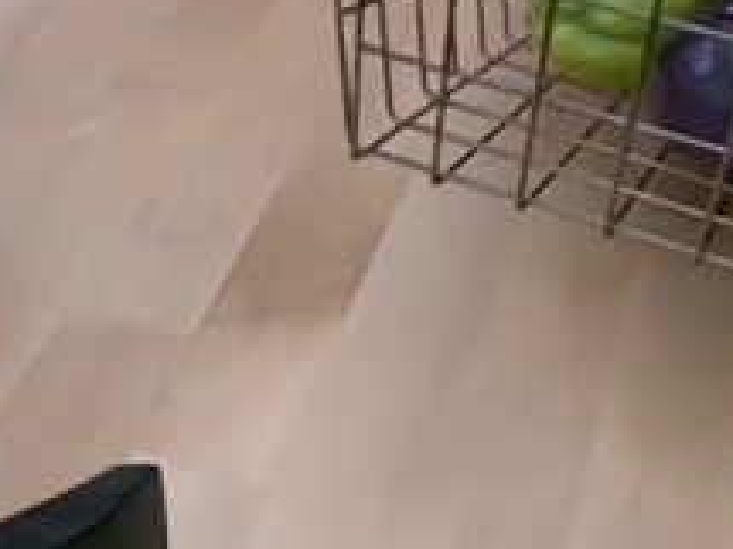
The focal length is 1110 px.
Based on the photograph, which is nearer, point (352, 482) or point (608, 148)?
point (352, 482)

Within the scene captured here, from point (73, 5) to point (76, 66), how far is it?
0.152 feet

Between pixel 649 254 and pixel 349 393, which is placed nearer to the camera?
pixel 349 393

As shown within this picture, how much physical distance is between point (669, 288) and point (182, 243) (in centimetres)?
17.6

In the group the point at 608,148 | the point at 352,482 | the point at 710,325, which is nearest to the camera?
the point at 352,482

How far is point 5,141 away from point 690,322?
273mm

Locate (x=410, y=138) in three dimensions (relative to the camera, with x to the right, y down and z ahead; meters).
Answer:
(0.019, -0.054, 0.444)

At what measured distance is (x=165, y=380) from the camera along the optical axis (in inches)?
14.43

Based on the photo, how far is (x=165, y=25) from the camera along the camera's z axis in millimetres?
502

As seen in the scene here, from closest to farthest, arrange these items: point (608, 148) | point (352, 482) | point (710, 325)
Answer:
1. point (352, 482)
2. point (710, 325)
3. point (608, 148)

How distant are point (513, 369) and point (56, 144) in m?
0.21

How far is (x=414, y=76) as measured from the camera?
0.47m

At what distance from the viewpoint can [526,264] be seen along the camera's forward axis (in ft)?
1.30

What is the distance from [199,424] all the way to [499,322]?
0.11 meters

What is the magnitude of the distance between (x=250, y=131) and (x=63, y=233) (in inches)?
3.36

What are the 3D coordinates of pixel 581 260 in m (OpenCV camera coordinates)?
(0.079, -0.005, 0.397)

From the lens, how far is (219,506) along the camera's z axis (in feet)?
1.09

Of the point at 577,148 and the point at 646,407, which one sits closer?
the point at 646,407

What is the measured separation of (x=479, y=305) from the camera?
384mm

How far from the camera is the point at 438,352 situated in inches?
14.57

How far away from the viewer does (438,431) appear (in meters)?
0.35

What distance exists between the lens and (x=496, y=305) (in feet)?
1.26

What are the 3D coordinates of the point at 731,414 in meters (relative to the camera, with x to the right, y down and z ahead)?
(0.119, 0.045, 0.348)
